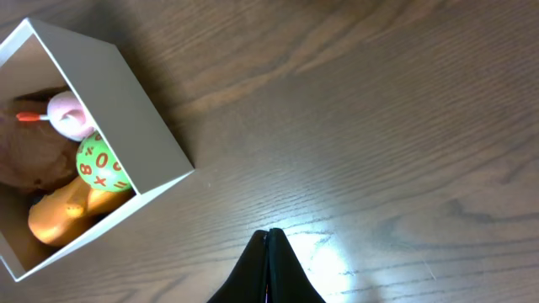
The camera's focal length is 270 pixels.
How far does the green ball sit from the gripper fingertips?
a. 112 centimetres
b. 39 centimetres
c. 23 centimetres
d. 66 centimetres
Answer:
c
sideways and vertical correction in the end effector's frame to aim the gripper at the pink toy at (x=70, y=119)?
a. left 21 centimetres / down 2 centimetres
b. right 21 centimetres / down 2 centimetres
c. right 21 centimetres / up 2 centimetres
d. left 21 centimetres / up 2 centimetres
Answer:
a
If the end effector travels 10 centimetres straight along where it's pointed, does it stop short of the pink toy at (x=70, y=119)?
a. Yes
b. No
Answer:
a
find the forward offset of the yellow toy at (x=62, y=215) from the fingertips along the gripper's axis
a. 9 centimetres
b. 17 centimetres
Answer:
b
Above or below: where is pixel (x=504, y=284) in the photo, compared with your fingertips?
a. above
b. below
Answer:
b
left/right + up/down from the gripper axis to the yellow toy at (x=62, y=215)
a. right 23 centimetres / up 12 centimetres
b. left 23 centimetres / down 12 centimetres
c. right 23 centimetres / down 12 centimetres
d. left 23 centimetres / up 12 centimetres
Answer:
b
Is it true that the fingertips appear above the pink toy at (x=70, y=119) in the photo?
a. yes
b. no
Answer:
b
